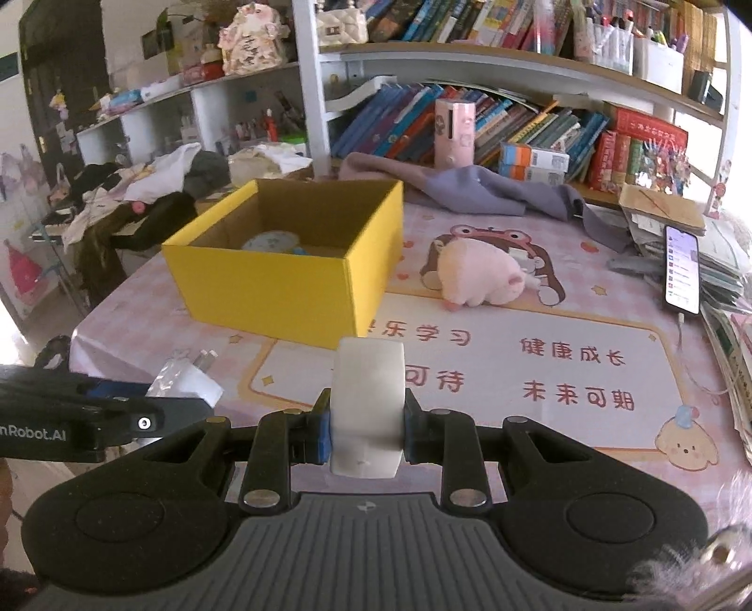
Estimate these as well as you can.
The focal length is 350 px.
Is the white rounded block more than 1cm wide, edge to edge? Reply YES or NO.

YES

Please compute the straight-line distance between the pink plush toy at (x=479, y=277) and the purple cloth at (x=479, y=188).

approx. 29.8cm

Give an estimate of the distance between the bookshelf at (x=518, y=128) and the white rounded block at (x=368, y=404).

approx. 76.1cm

